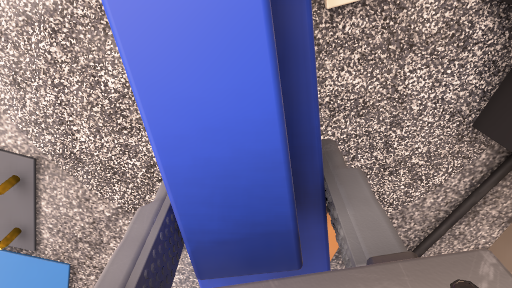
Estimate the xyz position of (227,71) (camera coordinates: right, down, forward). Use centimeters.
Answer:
(-0.6, -1.6, 7.0)

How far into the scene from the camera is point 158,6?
64mm

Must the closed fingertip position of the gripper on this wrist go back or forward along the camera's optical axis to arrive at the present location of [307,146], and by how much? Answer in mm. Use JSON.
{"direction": "back", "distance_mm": 46}

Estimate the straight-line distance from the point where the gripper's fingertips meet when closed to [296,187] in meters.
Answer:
0.042

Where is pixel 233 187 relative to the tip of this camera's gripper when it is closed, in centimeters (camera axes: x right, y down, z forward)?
(-0.4, -0.1, -7.1)

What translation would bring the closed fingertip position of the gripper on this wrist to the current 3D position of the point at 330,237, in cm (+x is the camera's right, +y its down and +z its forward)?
(11.4, 12.8, 31.2)

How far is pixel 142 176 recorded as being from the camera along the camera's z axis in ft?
1.438

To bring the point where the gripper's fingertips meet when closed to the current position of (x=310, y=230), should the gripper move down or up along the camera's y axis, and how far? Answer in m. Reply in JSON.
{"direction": "down", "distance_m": 0.022}

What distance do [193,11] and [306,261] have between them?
0.109 m

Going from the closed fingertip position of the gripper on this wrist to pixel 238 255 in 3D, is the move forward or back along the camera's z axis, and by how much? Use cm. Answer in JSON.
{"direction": "back", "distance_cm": 6.0}

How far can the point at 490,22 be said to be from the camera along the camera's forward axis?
0.342 m

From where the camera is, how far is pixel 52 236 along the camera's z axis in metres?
0.491

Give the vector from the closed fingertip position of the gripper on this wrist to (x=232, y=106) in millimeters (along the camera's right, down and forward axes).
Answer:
(-4, -22, -81)

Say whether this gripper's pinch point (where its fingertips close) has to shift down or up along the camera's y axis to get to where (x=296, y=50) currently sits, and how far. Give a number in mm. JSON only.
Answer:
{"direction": "up", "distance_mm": 41}

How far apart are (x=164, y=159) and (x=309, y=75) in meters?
0.051

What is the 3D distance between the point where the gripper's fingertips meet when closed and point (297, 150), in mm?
49

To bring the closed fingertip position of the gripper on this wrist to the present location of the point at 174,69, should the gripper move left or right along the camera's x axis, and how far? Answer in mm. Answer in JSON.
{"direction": "left", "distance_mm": 17}

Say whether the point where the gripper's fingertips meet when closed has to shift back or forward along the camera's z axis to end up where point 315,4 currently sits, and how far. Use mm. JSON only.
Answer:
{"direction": "forward", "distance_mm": 182}

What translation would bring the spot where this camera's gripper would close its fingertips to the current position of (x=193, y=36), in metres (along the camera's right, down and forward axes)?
(-0.012, -0.036, -0.088)
